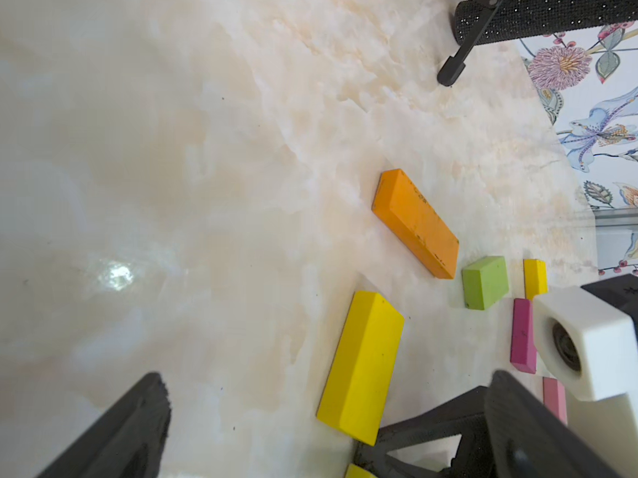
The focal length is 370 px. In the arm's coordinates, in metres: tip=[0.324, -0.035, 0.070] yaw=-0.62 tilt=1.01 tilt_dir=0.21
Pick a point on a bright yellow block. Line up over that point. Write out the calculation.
Bright yellow block: pixel (360, 368)
Spot straight below the gripper: (207, 357)
Error right in the image ≈ 0.072 m
Error up in the image ≈ -0.014 m
Image right, in the arm's axes = (cos(yaw), sin(yaw)) = (cos(-0.62), sin(-0.62)) = (0.814, -0.581)
Image up, in the arm's axes = (-sin(yaw), cos(yaw)) = (0.581, 0.814)
Move = error right × image right + error up × image up = 0.072 × (0.814, -0.581) + (-0.014) × (0.581, 0.814) = (0.050, -0.053) m
Goal = tip + move = (0.324, -0.035) + (0.050, -0.053) = (0.374, -0.088) m
Distance to move = √(0.050² + (-0.053)²) = 0.073 m
Lined up before the move (within 0.02 m)? 0.073 ≥ 0.02, so no
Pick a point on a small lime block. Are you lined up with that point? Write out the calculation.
Small lime block: pixel (484, 284)
Spot straight below the gripper: (207, 357)
Error right in the image ≈ 0.227 m
Error up in the image ≈ 0.018 m
Image right, in the arm's axes = (cos(yaw), sin(yaw)) = (cos(-0.62), sin(-0.62)) = (0.814, -0.581)
Image up, in the arm's axes = (-sin(yaw), cos(yaw)) = (0.581, 0.814)
Move = error right × image right + error up × image up = 0.227 × (0.814, -0.581) + 0.018 × (0.581, 0.814) = (0.195, -0.117) m
Goal = tip + move = (0.324, -0.035) + (0.195, -0.117) = (0.519, -0.152) m
Distance to move = √(0.195² + (-0.117)²) = 0.227 m
Lined up (within 0.02 m)? 0.227 ≥ 0.02, so no
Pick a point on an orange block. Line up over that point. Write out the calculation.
Orange block: pixel (416, 224)
Spot straight below the gripper: (207, 357)
Error right in the image ≈ 0.128 m
Error up in the image ≈ 0.055 m
Image right, in the arm's axes = (cos(yaw), sin(yaw)) = (cos(-0.62), sin(-0.62)) = (0.814, -0.581)
Image up, in the arm's axes = (-sin(yaw), cos(yaw)) = (0.581, 0.814)
Move = error right × image right + error up × image up = 0.128 × (0.814, -0.581) + 0.055 × (0.581, 0.814) = (0.136, -0.030) m
Goal = tip + move = (0.324, -0.035) + (0.136, -0.030) = (0.460, -0.065) m
Distance to move = √(0.136² + (-0.030)²) = 0.139 m
Lined up before the move (within 0.02 m)? 0.139 ≥ 0.02, so no
